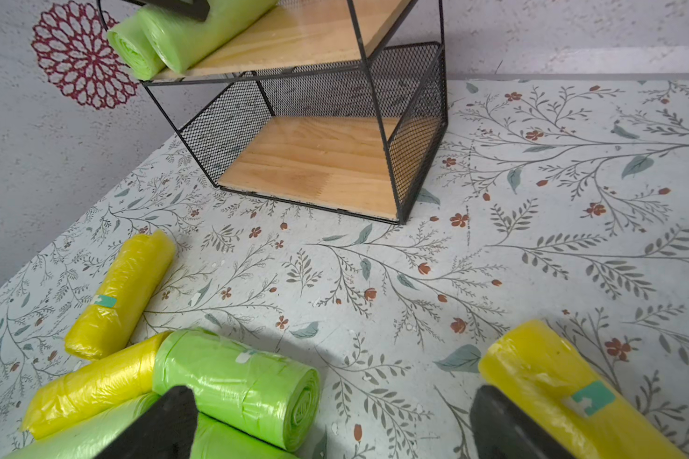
Sweeping the yellow roll at [567, 389] closer to the green rolls at [247, 384]: fingers go on which side of the yellow roll at [567, 389], right or left, in the camera view?
right
Sweeping your gaze from the left side of the picture, which of the green rolls at [247, 384] or the yellow roll at [567, 389] would you notice earlier?
the green rolls
